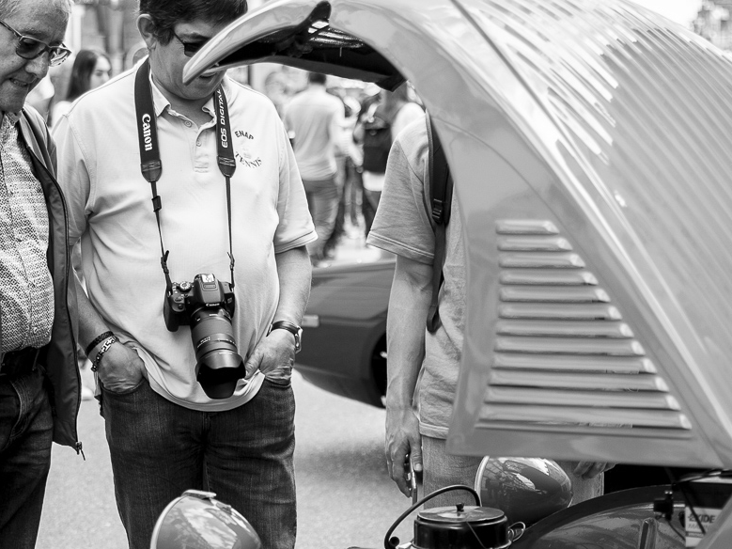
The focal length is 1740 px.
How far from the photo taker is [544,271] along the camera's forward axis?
251cm

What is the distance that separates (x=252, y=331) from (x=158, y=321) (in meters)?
0.25

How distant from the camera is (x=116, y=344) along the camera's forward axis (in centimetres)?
402

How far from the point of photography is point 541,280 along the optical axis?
2512 mm

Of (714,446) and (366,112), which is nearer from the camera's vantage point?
(714,446)

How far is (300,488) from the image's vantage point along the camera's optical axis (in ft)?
27.3

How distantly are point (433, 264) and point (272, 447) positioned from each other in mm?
610

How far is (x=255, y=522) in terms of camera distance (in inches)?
165

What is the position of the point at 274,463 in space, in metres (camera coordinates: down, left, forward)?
(0.46, 0.22, 4.21)

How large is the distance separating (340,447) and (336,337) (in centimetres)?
125

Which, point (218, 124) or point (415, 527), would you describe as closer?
point (415, 527)

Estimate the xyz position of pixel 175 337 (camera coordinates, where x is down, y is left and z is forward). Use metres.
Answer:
(0.15, 0.45, 4.04)

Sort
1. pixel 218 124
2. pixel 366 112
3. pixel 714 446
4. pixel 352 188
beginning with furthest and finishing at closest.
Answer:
pixel 352 188 > pixel 366 112 > pixel 218 124 > pixel 714 446

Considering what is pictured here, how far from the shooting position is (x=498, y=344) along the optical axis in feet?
8.31

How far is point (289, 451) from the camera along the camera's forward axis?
4.29 m

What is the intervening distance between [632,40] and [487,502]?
3.81 ft

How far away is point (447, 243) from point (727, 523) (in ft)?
6.77

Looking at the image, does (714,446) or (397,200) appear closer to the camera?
(714,446)

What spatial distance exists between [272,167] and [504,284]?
1833mm

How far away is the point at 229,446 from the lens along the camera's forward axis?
13.6 ft

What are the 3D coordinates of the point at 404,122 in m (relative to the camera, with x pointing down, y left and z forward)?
(-0.41, -0.10, 4.78)

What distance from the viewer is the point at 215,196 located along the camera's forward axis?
13.6 feet

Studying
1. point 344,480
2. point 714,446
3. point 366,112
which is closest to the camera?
point 714,446
